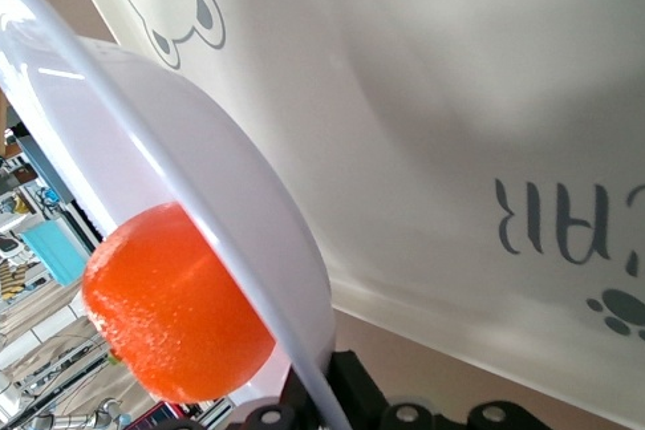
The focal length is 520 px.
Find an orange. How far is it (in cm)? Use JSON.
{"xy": [167, 305], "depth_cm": 16.5}
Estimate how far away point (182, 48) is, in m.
0.282
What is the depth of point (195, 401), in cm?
17.1
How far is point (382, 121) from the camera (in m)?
0.188
